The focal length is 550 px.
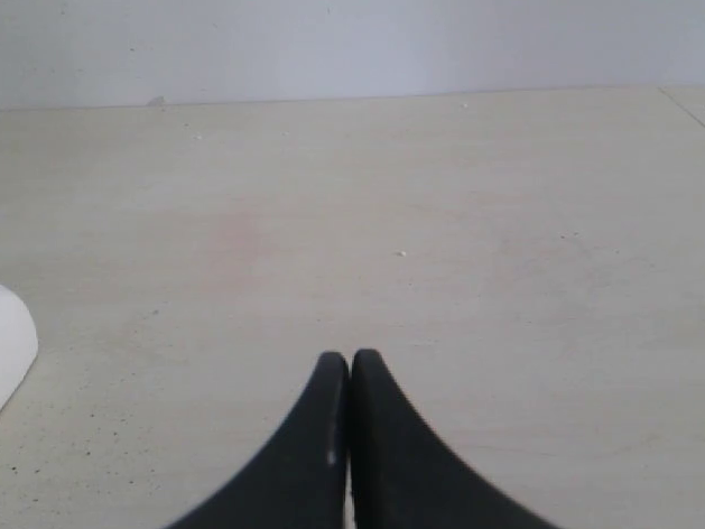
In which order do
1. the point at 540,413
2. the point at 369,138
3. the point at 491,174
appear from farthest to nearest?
the point at 369,138, the point at 491,174, the point at 540,413

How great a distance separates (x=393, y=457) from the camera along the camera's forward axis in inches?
3.04

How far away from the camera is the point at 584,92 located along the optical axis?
25.40 inches

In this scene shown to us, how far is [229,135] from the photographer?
59.4cm

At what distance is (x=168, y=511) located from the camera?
280mm

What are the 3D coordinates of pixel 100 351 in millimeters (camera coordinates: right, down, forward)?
(-163, 56, 362)

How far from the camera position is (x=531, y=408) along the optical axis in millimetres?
316

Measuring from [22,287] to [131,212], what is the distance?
0.107m

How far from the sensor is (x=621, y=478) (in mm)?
283

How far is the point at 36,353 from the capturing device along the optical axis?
36.1 centimetres

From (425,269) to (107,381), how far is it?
226mm

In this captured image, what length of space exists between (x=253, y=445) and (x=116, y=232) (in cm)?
24.8

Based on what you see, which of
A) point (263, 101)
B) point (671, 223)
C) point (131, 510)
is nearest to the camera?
point (131, 510)

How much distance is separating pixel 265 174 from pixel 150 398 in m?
0.260

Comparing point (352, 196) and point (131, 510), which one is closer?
point (131, 510)

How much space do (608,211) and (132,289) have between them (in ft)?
1.248

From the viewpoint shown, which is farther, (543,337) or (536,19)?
(536,19)

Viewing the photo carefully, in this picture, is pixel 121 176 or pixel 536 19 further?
pixel 536 19

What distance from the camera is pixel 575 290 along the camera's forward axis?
1.271ft

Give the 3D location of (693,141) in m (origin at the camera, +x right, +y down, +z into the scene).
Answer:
(0.334, -0.121, 0.544)

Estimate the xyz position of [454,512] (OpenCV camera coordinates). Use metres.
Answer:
(0.011, 0.028, 0.064)

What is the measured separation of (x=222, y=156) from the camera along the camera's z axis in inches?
22.02

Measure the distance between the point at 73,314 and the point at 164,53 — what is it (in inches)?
14.04
